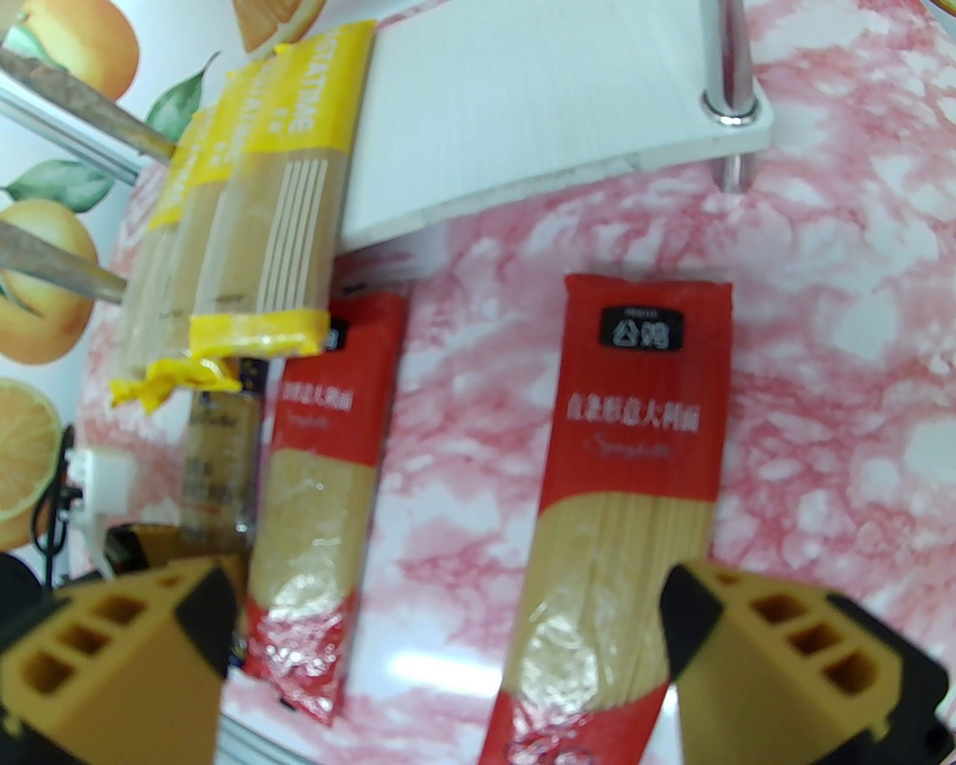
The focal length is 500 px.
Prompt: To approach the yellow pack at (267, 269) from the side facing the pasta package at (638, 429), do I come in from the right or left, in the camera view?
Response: Right.

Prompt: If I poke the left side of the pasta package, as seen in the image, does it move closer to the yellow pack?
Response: No.

